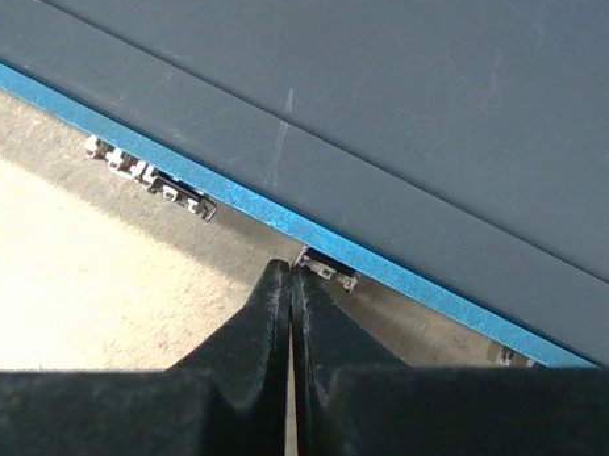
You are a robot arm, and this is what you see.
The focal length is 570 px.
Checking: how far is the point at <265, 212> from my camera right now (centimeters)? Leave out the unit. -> 11.6
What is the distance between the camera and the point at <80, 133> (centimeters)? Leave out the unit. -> 15.8
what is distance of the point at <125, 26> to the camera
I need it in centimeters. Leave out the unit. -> 11.7
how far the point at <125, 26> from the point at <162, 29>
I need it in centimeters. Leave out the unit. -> 0.8
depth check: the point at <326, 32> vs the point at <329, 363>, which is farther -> point at <326, 32>
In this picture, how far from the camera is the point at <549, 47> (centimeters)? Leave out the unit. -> 11.7
